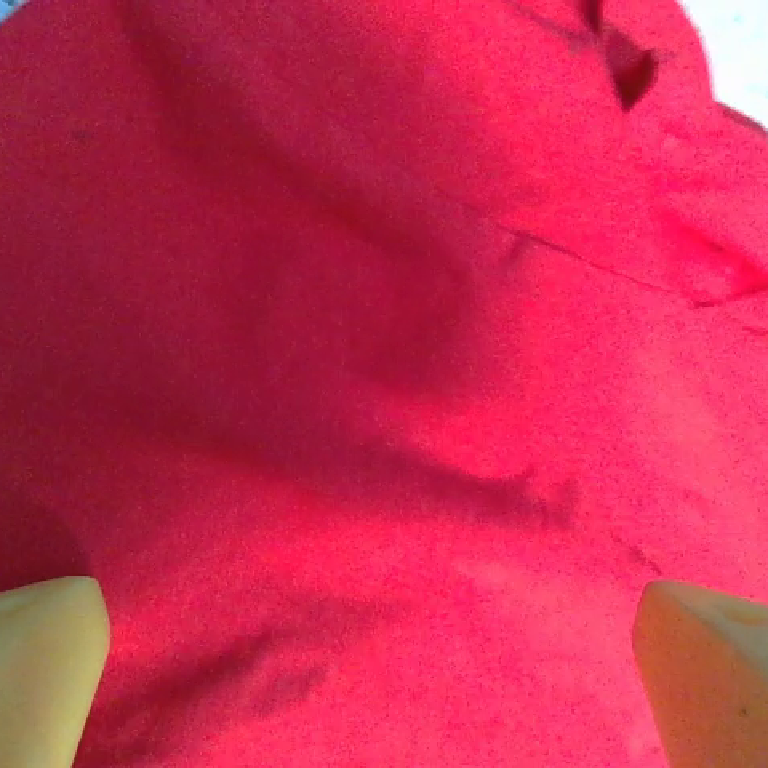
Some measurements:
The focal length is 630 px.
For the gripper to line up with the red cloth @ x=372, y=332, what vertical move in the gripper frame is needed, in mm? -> Up by 25 mm.
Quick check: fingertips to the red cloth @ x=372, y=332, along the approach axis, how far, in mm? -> Approx. 49 mm.
